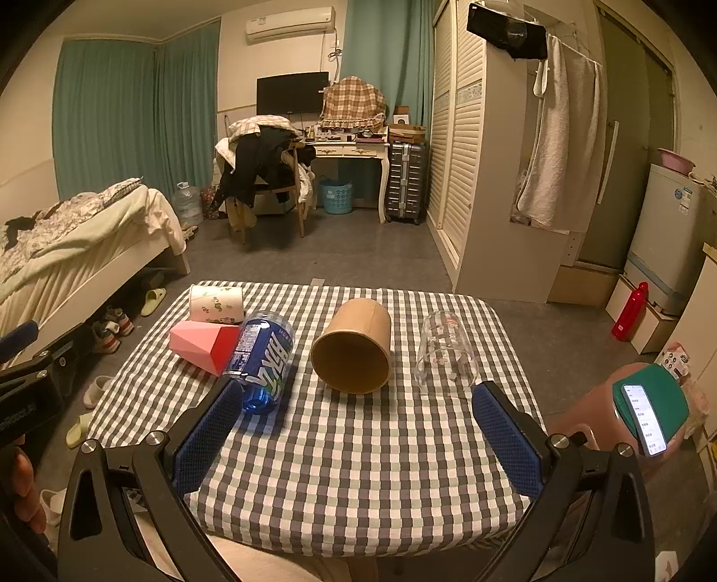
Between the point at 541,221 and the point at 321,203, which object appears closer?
the point at 541,221

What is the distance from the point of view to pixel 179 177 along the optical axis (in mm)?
2710

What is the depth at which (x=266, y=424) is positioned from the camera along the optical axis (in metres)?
0.26

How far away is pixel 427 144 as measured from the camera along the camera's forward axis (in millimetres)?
2267

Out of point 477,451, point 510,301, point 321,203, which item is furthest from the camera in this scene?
point 321,203

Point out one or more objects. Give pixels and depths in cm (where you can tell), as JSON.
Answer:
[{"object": "wardrobe", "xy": [493, 179], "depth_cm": 105.2}, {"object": "white flowered cup", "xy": [216, 305], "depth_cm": 36.2}, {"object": "green mount", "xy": [665, 398]}, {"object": "pink faceted cup", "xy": [204, 340], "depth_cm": 28.6}, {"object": "checkered table", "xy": [359, 470], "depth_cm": 22.8}, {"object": "red bottle", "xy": [630, 311]}]

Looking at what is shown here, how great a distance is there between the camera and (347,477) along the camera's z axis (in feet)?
0.73

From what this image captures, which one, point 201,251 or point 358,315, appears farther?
point 201,251

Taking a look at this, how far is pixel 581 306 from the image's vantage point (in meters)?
1.38

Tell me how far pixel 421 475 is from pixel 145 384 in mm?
359

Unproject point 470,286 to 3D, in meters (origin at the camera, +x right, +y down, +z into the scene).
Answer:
(0.591, -0.077, 1.377)

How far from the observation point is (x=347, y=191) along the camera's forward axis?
8.023 ft

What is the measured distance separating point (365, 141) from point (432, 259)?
1132mm

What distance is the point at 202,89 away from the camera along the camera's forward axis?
207.7 cm

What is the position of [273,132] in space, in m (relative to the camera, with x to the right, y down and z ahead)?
(-0.516, -1.023, 1.397)

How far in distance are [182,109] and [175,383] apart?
3.61 meters

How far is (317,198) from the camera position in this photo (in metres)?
2.62

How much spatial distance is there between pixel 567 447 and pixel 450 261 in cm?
163.2
